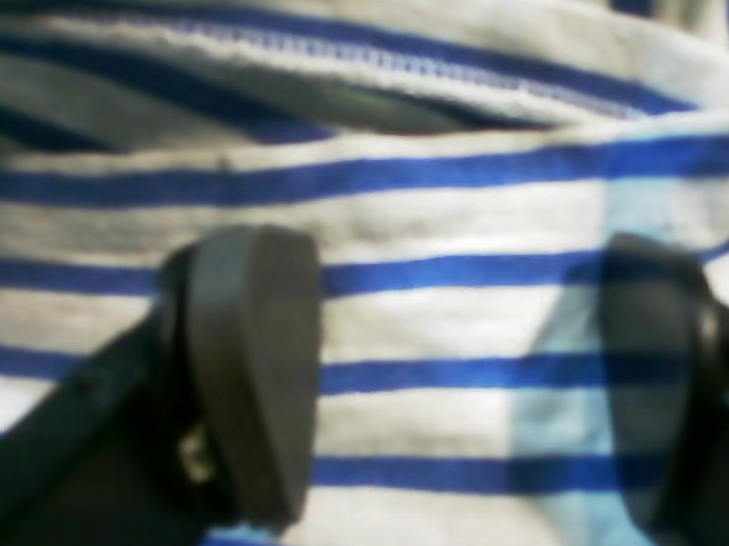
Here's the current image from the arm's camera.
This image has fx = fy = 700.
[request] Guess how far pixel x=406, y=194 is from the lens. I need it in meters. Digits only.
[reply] 0.113
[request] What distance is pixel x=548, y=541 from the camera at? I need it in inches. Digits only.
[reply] 4.2
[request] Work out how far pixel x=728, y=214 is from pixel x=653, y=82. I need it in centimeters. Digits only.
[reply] 2.4
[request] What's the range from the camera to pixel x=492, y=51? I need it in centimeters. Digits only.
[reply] 11.2
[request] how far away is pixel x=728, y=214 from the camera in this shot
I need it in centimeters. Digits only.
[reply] 9.7
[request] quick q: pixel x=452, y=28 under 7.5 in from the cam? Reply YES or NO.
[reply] YES
